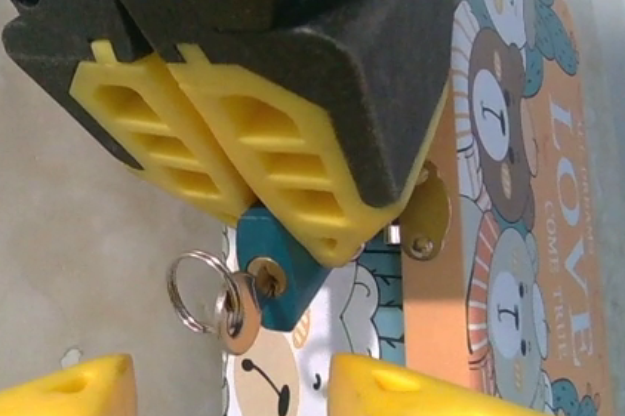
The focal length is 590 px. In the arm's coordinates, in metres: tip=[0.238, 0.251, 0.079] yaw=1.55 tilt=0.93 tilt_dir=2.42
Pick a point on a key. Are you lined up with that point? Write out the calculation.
Key: pixel (239, 320)
Going straight down, the gripper lands at: (45, 349)
Gap right in the image ≈ 0.004 m
Gap up in the image ≈ 0.009 m
Image right, in the arm's axes = (cos(yaw), sin(yaw)) = (cos(1.55), sin(1.55)) = (0.021, 1.000)
Image up, in the arm's axes = (-sin(yaw), cos(yaw)) = (-1.000, 0.021)
Move = gap right × image right + gap up × image up = 0.004 × (0.021, 1.000) + 0.009 × (-1.000, 0.021) = (-0.009, 0.004) m
Target = tip + move = (0.238, 0.251) + (-0.009, 0.004) = (0.229, 0.255) m
Distance to move = √((-0.009)² + 0.004²) = 0.010 m
Lined up (within 0.02 m)? 0.010 < 0.02, so yes
